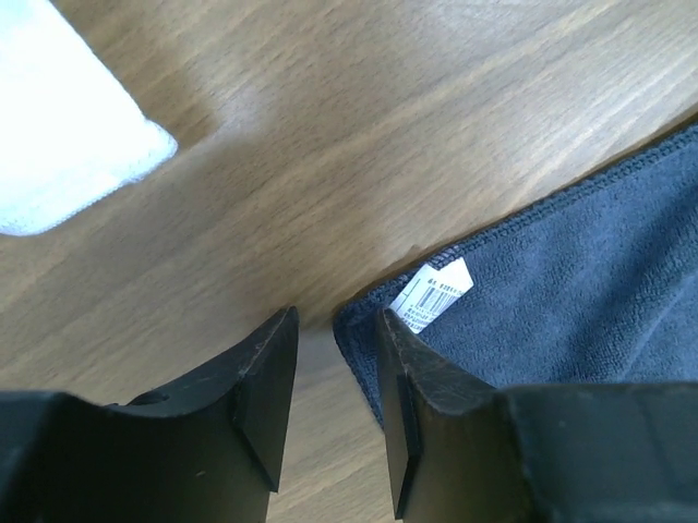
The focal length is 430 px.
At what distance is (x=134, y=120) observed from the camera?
0.090 meters

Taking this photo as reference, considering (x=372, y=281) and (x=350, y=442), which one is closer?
(x=372, y=281)

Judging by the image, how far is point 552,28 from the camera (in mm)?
125

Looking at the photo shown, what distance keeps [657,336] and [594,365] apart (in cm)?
3.1

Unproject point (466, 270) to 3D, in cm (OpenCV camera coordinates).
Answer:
(4.0, 0.1, 14.8)

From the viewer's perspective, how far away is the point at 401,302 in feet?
0.493

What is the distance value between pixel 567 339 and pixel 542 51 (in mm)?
101

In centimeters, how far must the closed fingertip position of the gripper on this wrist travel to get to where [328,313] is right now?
0.4

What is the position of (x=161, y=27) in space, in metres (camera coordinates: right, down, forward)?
(-0.052, -0.066, 0.115)

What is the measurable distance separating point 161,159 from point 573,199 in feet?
0.416

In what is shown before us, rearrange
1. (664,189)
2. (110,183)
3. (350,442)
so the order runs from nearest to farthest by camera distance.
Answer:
(110,183) → (664,189) → (350,442)

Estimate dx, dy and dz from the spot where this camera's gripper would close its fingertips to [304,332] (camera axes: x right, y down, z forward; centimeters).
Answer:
(-1.1, 0.7, 0.6)

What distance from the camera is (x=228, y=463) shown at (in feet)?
0.240

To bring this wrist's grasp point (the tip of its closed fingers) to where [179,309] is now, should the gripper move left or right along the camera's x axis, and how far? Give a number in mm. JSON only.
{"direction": "left", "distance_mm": 54}

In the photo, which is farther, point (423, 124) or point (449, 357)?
point (449, 357)

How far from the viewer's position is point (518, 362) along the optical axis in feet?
0.537

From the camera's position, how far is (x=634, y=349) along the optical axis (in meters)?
0.154

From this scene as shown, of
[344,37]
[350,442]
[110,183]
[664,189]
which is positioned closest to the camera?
[110,183]

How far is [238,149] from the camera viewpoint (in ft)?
0.424

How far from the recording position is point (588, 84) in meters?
0.132

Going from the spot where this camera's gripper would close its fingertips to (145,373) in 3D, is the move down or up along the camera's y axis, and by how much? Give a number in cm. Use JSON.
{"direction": "down", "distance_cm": 2.2}

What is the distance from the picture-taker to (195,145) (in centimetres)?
12.8

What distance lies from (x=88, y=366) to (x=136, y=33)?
0.112 metres

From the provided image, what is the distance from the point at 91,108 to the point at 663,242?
0.570 ft

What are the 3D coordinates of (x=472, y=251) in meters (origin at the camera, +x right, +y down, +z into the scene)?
(0.041, -0.006, 0.147)

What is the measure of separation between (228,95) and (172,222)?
0.143ft

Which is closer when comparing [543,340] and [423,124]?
[423,124]
